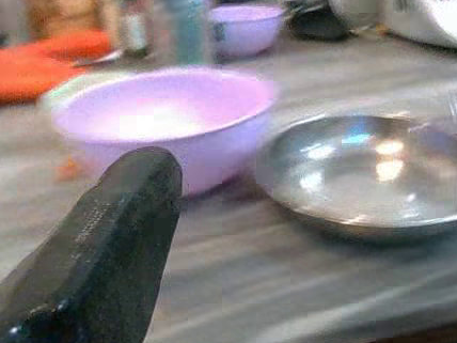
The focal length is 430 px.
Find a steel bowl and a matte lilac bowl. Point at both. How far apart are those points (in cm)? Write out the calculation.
Steel bowl: at (374, 178), depth ≈ 31.0 cm
Matte lilac bowl: at (206, 114), depth ≈ 34.9 cm
Gap in the image plane ≈ 13.7 cm
Depth gap = 34.9 - 31.0 = 3.9 cm
Straight-line distance = sqrt(gap in the image plane^2 + depth gap^2) = sqrt(13.7^2 + 3.9^2) = 14.2 cm
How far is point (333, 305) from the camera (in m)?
0.21
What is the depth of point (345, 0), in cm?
81.8
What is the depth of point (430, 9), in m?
0.61
